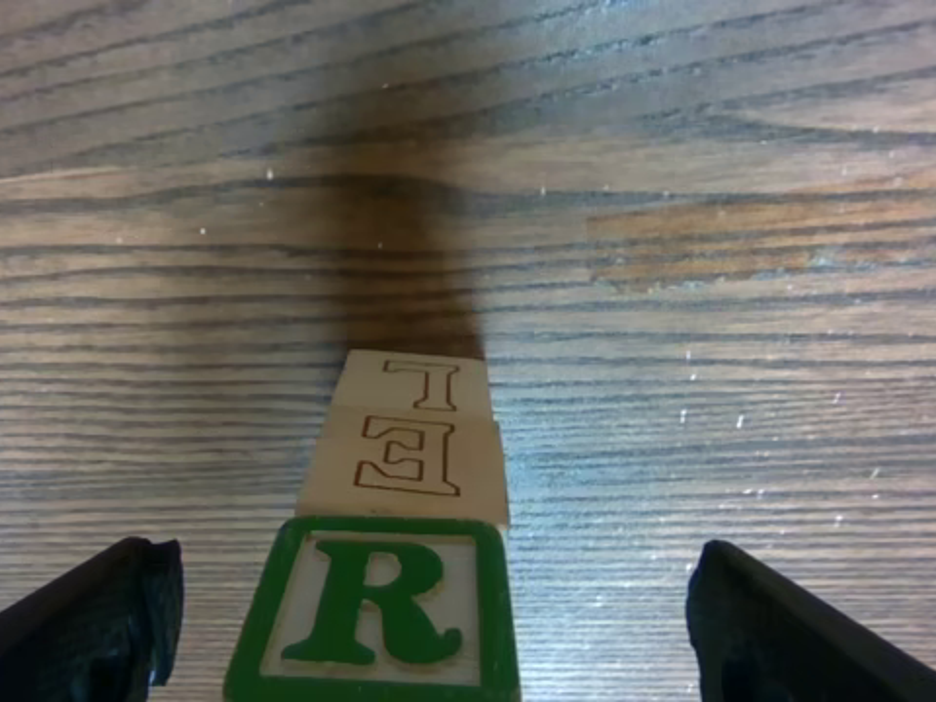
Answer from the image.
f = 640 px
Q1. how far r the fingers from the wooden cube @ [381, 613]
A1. Around 24 millimeters to the wooden cube @ [381, 613].

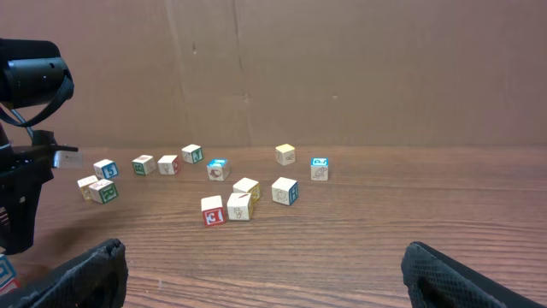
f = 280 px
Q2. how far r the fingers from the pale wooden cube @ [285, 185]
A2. Around 339 millimeters to the pale wooden cube @ [285, 185].

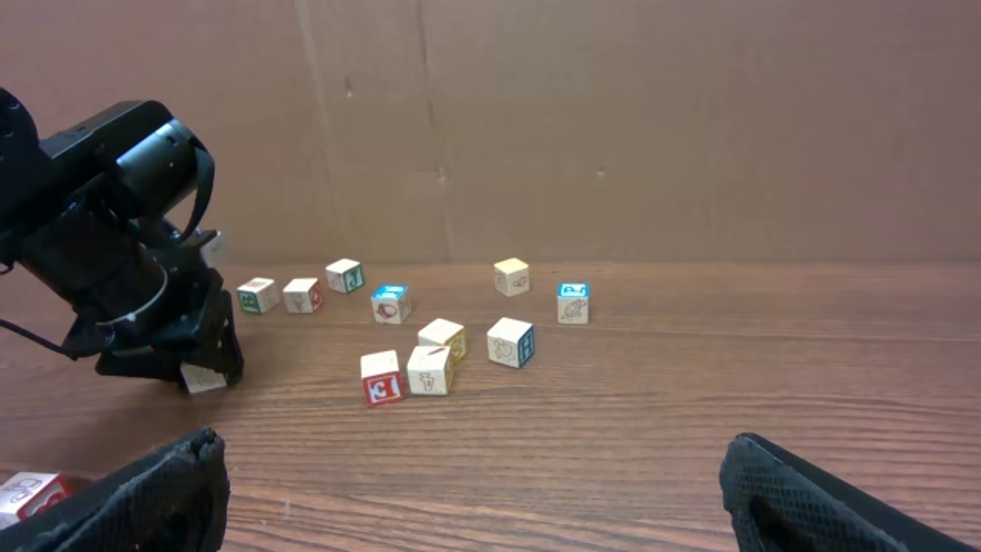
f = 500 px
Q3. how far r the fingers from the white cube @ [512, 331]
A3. Around 339 millimeters to the white cube @ [512, 331].

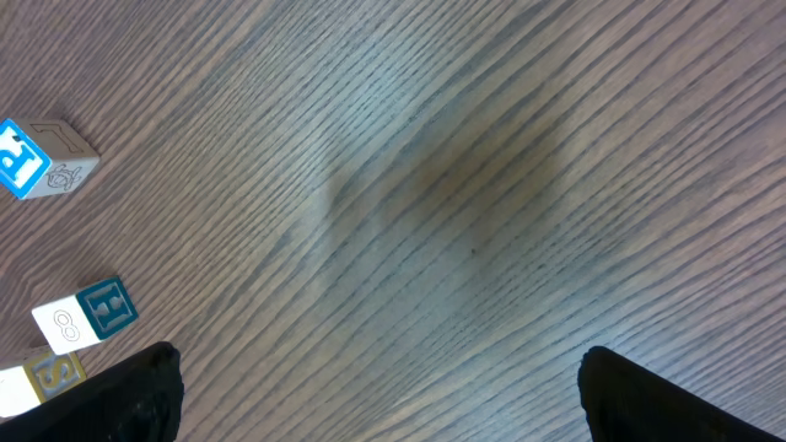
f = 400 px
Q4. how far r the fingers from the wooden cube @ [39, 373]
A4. Around 262 millimeters to the wooden cube @ [39, 373].

